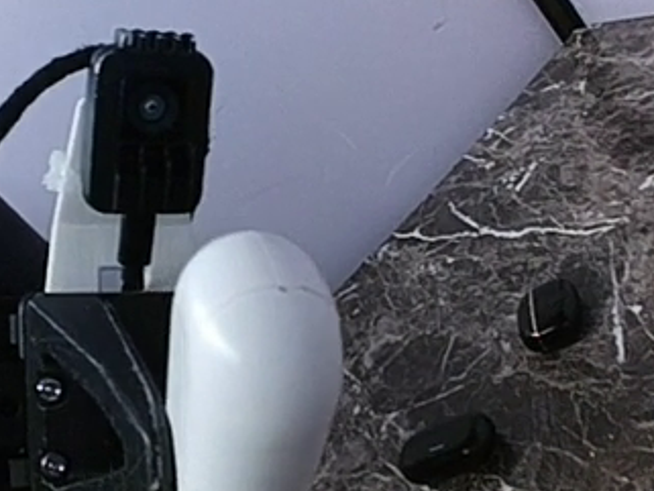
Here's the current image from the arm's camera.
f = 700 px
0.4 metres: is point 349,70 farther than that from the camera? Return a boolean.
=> true
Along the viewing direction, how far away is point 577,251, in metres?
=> Its depth is about 0.502 metres.
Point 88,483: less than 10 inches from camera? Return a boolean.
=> true
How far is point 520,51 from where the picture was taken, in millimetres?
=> 830 millimetres or so.
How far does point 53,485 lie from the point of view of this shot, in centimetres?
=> Somewhere near 16.7 centimetres.
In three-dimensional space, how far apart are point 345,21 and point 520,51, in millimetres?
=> Somewhere around 240 millimetres.
